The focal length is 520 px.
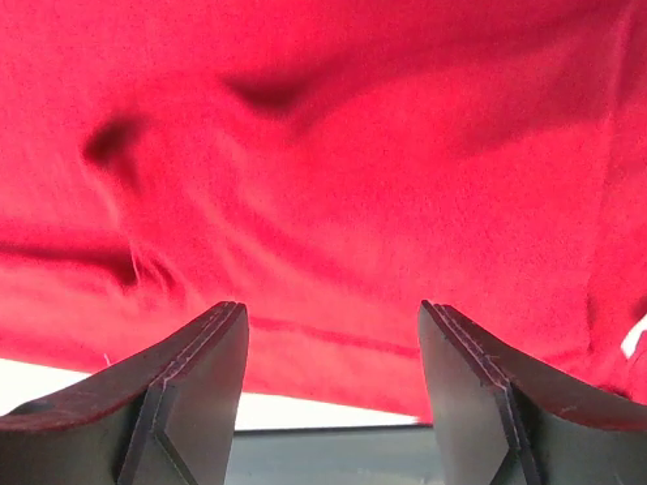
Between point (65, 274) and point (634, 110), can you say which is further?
point (65, 274)

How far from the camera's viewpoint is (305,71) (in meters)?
0.156

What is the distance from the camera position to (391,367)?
0.282 metres

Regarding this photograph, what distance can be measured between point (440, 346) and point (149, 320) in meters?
0.193

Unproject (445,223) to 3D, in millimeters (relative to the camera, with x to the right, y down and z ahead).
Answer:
(46, -7, 194)

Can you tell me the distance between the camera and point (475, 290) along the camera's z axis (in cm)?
22.0

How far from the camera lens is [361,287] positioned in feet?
0.763

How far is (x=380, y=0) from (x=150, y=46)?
0.071 m

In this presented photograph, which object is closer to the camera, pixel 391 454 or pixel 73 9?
pixel 73 9

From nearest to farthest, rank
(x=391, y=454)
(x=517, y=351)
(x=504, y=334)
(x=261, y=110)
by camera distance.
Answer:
(x=517, y=351) → (x=261, y=110) → (x=504, y=334) → (x=391, y=454)

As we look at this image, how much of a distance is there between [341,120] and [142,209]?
94mm

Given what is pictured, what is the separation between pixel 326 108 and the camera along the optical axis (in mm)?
165

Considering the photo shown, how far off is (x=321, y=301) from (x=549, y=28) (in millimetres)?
153

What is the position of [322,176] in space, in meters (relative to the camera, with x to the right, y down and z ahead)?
(0.000, -0.024, 0.185)

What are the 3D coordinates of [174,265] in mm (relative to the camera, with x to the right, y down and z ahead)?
(-68, 10, 235)

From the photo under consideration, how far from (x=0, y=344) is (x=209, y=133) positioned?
0.781 feet

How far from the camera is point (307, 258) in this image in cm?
22.2

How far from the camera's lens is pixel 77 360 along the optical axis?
0.323m

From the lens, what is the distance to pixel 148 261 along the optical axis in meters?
0.234

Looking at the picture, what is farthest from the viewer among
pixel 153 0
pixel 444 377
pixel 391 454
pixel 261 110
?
pixel 391 454

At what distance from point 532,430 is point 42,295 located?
27.3 centimetres

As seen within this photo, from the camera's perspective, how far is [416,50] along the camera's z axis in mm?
146
